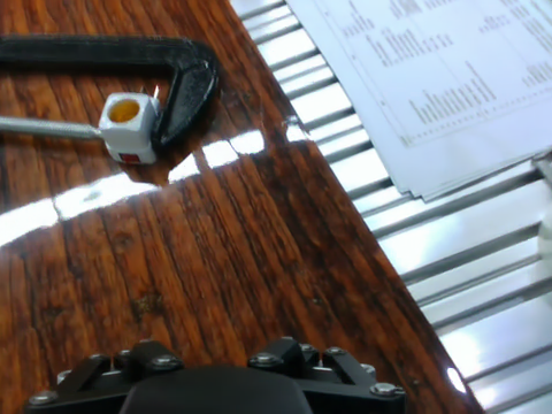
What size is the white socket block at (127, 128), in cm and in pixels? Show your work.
Real span ≈ 6.1 cm
Opposite edges: (126, 162), (130, 93)
Apparent span = sqrt((130 - 126)^2 + (162 - 93)^2) = 69 px
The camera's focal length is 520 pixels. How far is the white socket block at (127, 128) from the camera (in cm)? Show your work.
Distance from the camera = focal length * real span / apparent span = 520 * 6.1 / 69 = 46.0 cm
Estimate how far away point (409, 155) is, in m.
0.433
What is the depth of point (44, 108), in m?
0.526
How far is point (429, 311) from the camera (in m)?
0.370
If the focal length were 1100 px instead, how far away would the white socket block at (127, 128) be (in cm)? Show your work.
Distance from the camera = focal length * real span / apparent span = 1100 * 6.1 / 69 = 97.2 cm
